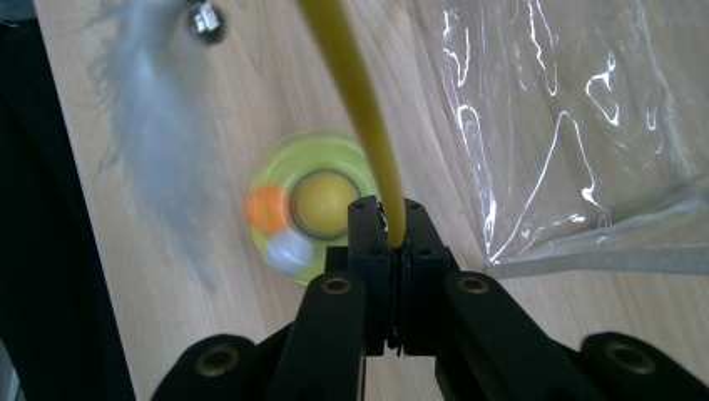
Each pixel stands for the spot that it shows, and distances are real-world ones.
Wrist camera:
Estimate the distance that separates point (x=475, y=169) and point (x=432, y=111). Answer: 54 mm
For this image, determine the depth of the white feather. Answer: 239 mm
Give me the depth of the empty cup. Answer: no empty cup visible
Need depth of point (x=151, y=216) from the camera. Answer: 233 mm
